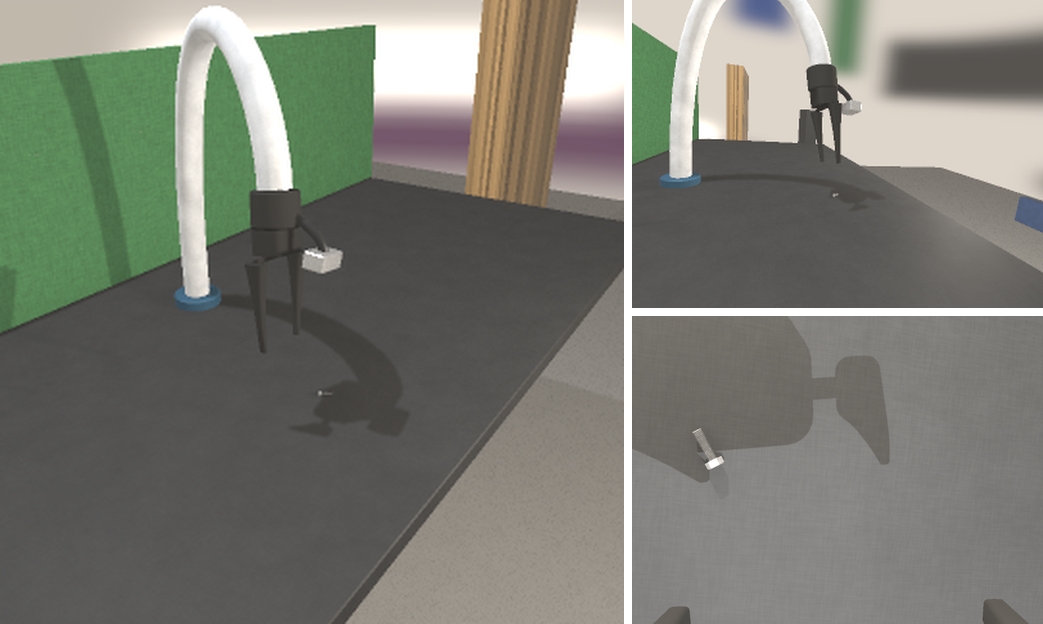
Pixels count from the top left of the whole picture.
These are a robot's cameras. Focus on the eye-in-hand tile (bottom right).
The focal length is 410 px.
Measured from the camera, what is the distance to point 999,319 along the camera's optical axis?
23.4 centimetres

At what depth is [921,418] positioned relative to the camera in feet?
0.755

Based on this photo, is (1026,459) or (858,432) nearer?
(858,432)

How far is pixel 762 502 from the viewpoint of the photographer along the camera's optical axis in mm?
218

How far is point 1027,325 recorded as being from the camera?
0.238 metres

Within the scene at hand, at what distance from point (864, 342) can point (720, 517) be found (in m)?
0.121

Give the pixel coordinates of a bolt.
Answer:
[708, 450]

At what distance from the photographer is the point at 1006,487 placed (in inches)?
9.60

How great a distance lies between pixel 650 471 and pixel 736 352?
0.242 ft

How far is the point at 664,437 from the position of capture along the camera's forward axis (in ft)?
0.676

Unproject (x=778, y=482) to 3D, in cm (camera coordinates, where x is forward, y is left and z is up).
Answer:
(21.8, 3.2, -0.7)

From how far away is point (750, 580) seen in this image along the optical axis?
0.722 ft

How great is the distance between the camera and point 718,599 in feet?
0.714

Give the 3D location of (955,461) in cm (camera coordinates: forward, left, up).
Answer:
(23.6, -6.9, 0.5)

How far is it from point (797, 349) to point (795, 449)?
52 millimetres

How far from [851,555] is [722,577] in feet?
0.231

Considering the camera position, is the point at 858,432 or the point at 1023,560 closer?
the point at 858,432

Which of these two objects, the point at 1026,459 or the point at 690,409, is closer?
the point at 690,409
